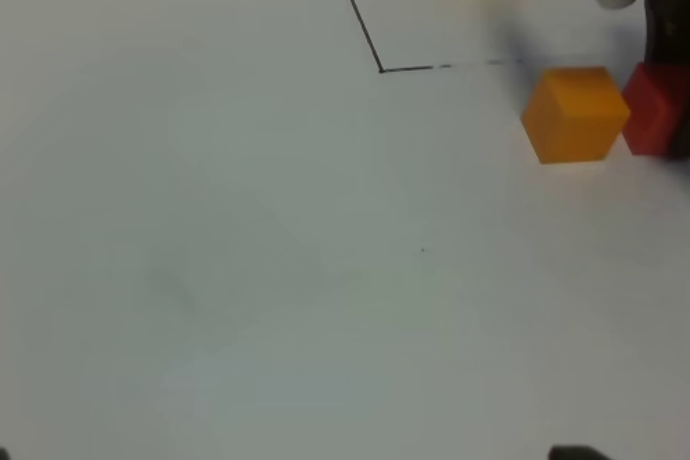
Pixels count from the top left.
I'd like the real length of the red block at [658, 90], please. (in centimetres) Round it. Just the number. 5
Tell me the distance from the viewpoint to the red block at [658, 90]. (in centimetres) Round it. Just the number. 47
Quick check: width of the red block at [658, 90]? (in centimetres) Round it. Just the number. 3
